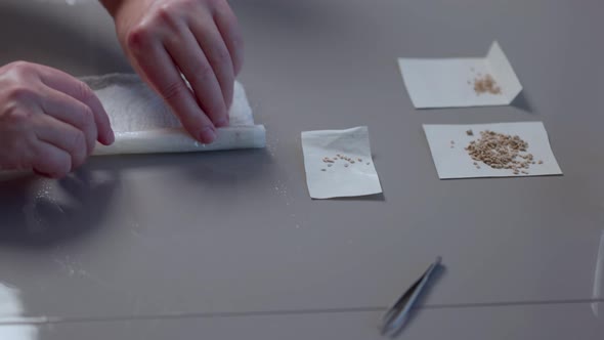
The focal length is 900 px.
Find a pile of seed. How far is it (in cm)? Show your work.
Pixel: (501, 152)
Edges: (468, 144), (543, 162)
Span in the image = √((543 - 468)² + (162 - 144)²) = 77 px
Actual span ≈ 6.9 cm
Distance from the camera = focal length · actual span / span in the image = 900 · 6.9 / 77 = 80.6 cm
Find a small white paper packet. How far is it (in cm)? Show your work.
Pixel: (464, 163)
Edges: (430, 149), (553, 153)
Span in the image = √((553 - 430)² + (153 - 149)²) = 123 px
Actual span ≈ 11.1 cm
Distance from the camera = focal length · actual span / span in the image = 900 · 11.1 / 123 = 81.2 cm
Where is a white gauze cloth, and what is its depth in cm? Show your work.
Pixel: (161, 123)
Edges: (81, 78), (265, 137)
Span in the image = √((265 - 81)² + (137 - 78)²) = 193 px
Actual span ≈ 17.4 cm
Distance from the camera = focal length · actual span / span in the image = 900 · 17.4 / 193 = 81.1 cm
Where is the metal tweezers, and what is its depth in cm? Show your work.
Pixel: (406, 303)
Edges: (384, 334), (439, 256)
Span in the image = √((439 - 384)² + (334 - 256)²) = 95 px
Actual span ≈ 7.2 cm
Distance from the camera = focal length · actual span / span in the image = 900 · 7.2 / 95 = 68.2 cm
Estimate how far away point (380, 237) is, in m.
0.73
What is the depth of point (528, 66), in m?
0.93
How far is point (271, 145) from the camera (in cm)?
81.2
